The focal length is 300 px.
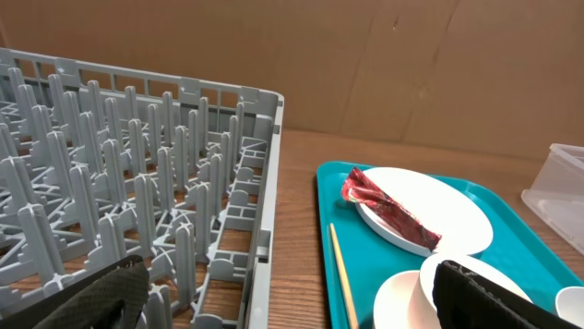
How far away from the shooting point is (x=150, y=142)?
1.328 ft

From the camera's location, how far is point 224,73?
1.832 ft

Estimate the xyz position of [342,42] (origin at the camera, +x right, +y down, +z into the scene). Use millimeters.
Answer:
(91, -219, 541)

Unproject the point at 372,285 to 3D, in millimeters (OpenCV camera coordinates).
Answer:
(82, 123, 304)

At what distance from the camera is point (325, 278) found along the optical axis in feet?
0.999

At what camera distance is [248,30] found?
0.521 m

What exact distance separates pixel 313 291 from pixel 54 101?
0.445m

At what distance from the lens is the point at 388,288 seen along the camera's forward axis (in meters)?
0.248

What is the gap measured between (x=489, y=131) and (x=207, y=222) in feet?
2.166

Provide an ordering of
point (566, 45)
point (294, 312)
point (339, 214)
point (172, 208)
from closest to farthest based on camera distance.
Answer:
point (294, 312) → point (172, 208) → point (339, 214) → point (566, 45)

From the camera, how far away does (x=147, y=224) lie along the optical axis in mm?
269

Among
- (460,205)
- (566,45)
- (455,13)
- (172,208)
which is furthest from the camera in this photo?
(566,45)

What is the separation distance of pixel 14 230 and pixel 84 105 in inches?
9.72

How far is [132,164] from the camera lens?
0.363 m

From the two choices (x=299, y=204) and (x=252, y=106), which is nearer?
(x=299, y=204)

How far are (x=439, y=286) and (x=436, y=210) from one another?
14.84 inches

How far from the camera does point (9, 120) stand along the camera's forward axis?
413mm

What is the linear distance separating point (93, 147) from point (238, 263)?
234mm

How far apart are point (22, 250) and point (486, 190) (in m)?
0.599

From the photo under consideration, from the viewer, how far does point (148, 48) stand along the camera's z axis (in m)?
0.528

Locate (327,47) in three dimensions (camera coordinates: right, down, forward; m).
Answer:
(0.063, -0.212, 0.544)

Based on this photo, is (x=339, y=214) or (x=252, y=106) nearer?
(x=339, y=214)

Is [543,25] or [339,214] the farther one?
[543,25]
